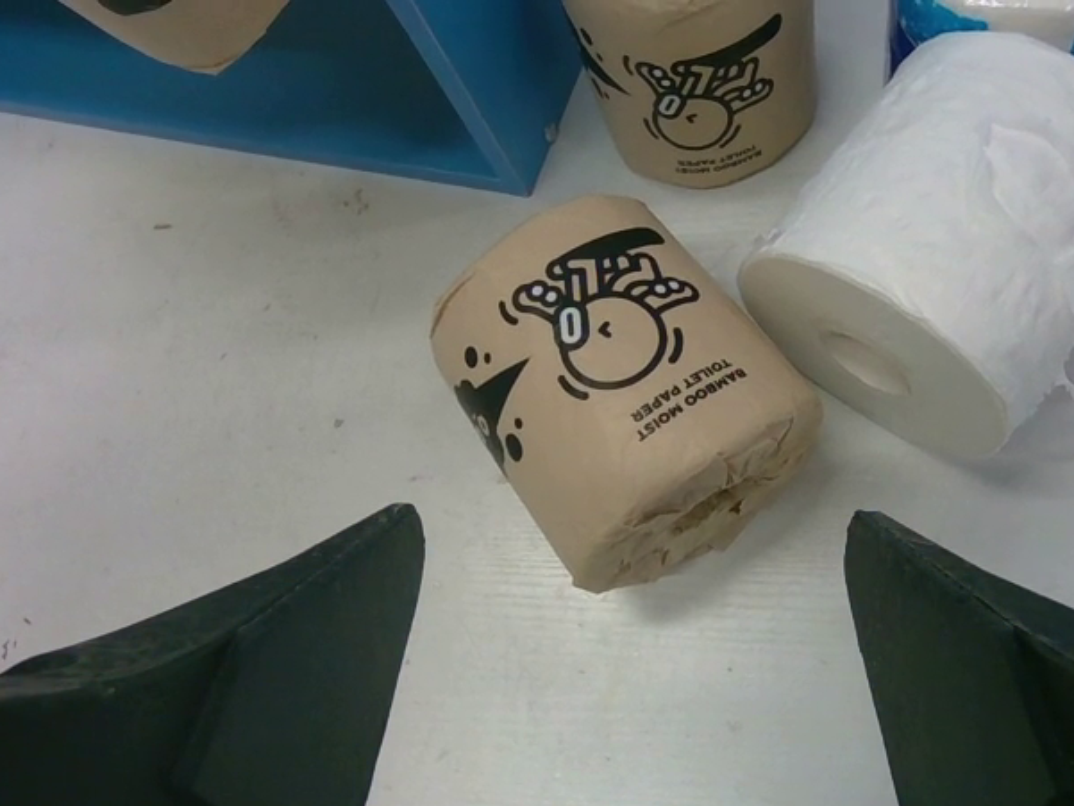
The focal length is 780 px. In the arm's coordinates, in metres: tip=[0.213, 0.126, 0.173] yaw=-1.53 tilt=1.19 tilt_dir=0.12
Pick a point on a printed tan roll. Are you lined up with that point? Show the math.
Printed tan roll: at (638, 406)
Going straight down, the gripper lands at: (728, 600)
Gap right in the image ≈ -0.015 m
Gap up in the image ≈ 0.051 m
Image right, in the arm's axes = (cos(yaw), sin(yaw)) = (cos(-1.53), sin(-1.53)) = (0.041, -0.999)
Image up, in the arm's axes = (-sin(yaw), cos(yaw)) = (0.999, 0.041)
Move = gap right · image right + gap up · image up = -0.015 · (0.041, -0.999) + 0.051 · (0.999, 0.041) = (0.050, 0.017) m
Target = tip + move = (0.213, 0.126) + (0.050, 0.017) = (0.263, 0.143) m
Length of the move = √(0.050² + 0.017²) = 0.053 m
Lined up (within 0.02 m)? 0.053 ≥ 0.02, so no
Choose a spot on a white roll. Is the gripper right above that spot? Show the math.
White roll: at (933, 276)
Going straight down, the gripper lands at: (728, 600)
Gap right in the image ≈ 0.074 m
Gap up in the image ≈ 0.081 m
Image right, in the arm's axes = (cos(yaw), sin(yaw)) = (cos(-1.53), sin(-1.53)) = (0.041, -0.999)
Image up, in the arm's axes = (-sin(yaw), cos(yaw)) = (0.999, 0.041)
Move = gap right · image right + gap up · image up = 0.074 · (0.041, -0.999) + 0.081 · (0.999, 0.041) = (0.084, -0.071) m
Target = tip + move = (0.213, 0.126) + (0.084, -0.071) = (0.297, 0.055) m
Length of the move = √(0.084² + (-0.071)²) = 0.110 m
Lined up (within 0.02 m)? 0.110 ≥ 0.02, so no
